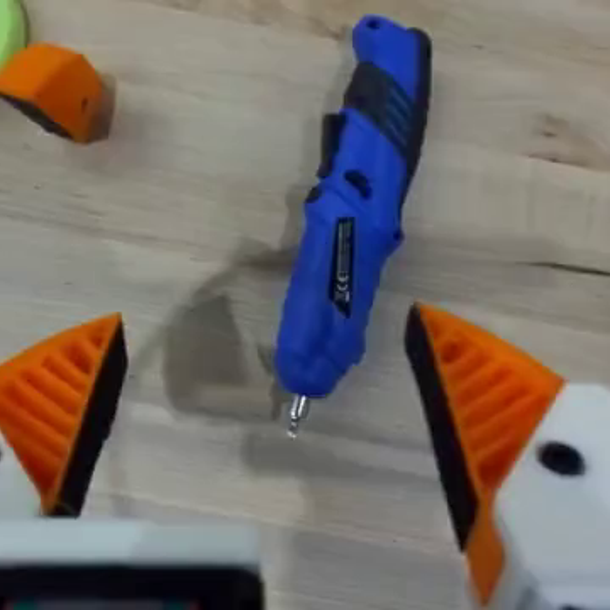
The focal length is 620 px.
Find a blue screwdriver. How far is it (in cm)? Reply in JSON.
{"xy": [373, 134], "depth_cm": 32.0}
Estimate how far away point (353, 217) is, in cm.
31.7
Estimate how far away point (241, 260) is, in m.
0.36
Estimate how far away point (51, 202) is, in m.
0.36
